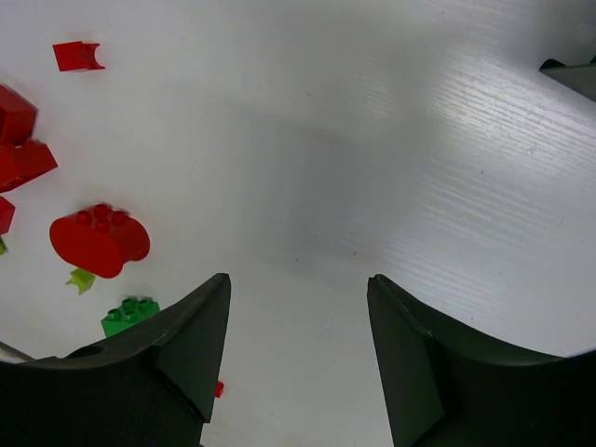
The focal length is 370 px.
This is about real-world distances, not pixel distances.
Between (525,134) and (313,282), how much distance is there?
0.16m

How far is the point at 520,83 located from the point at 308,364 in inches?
9.22

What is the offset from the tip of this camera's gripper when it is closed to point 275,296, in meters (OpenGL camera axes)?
(-0.019, -0.029, -0.124)

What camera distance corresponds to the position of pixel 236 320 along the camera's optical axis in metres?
0.29

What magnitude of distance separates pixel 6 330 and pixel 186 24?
36.9cm

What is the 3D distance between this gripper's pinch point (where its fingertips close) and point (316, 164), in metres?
0.10

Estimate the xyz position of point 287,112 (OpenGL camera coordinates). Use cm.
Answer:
(-1.1, 7.0, -22.2)

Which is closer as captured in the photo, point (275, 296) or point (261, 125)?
point (261, 125)

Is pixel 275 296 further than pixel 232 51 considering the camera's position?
Yes

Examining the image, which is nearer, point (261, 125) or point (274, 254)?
point (261, 125)

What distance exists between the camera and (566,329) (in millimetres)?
224

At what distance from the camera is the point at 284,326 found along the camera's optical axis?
0.28m

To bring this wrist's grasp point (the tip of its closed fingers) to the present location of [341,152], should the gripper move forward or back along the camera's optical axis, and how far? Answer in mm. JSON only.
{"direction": "forward", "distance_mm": 73}

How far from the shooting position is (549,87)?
0.600 feet

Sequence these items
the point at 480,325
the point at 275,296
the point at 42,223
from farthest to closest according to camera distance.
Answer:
the point at 42,223 → the point at 275,296 → the point at 480,325

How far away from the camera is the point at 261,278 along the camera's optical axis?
0.27 metres

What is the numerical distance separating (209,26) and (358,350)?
238mm

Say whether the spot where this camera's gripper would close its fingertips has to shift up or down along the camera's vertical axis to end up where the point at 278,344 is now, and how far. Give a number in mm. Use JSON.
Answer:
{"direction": "down", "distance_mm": 70}

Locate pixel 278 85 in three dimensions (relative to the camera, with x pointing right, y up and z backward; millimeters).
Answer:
(-15, 85, -218)

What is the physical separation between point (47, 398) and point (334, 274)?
213 millimetres

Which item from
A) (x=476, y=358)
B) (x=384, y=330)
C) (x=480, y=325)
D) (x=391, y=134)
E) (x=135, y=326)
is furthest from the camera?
(x=480, y=325)

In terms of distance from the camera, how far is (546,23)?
175mm

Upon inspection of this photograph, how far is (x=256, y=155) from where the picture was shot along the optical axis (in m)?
0.24

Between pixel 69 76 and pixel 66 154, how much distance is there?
58 mm

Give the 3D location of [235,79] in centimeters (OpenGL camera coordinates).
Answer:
(-4.3, 9.1, -22.3)

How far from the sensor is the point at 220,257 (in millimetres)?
273

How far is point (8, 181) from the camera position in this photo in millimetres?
260
